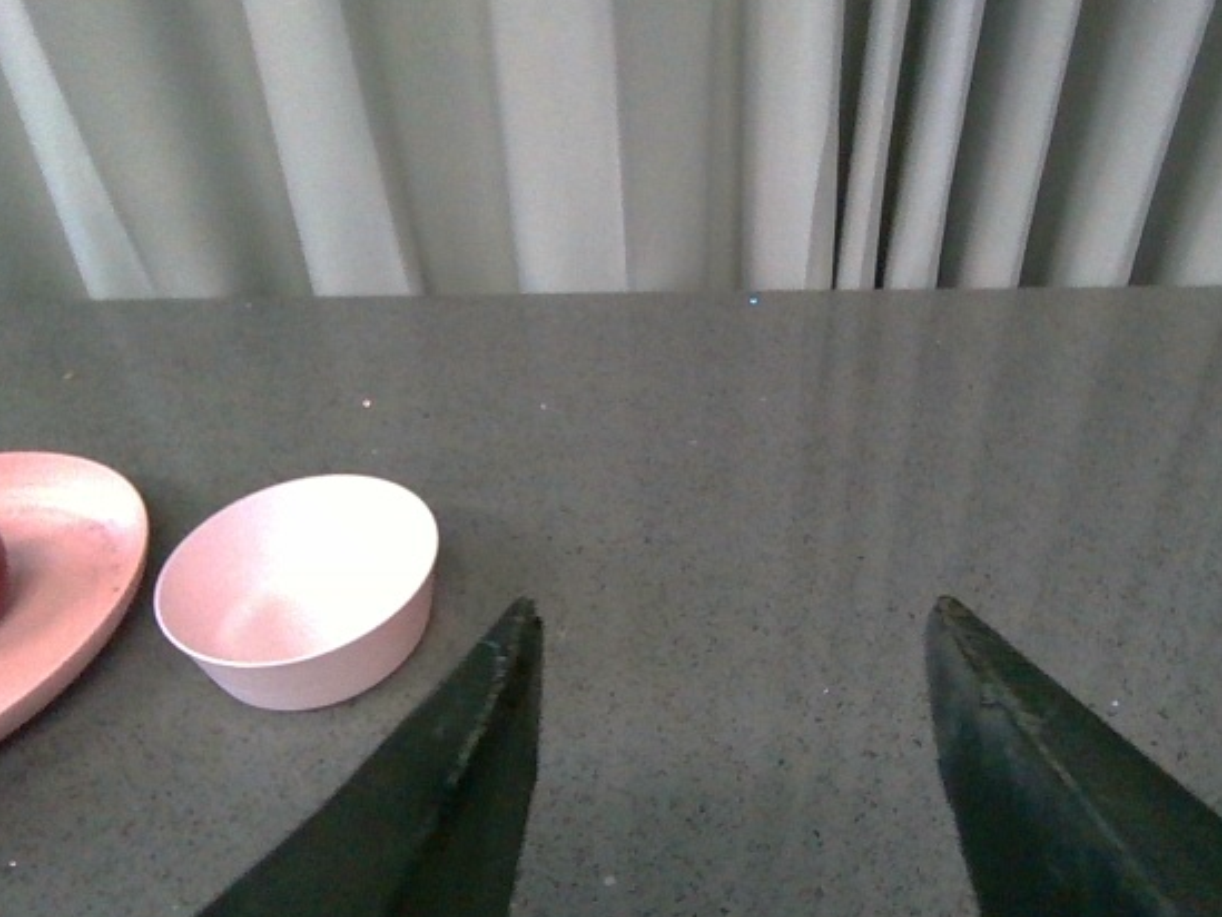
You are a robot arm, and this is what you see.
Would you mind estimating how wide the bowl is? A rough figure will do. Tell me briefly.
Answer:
Probably around 5 inches.
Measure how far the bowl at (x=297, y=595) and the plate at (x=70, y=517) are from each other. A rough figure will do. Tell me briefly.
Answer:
6 inches or so.
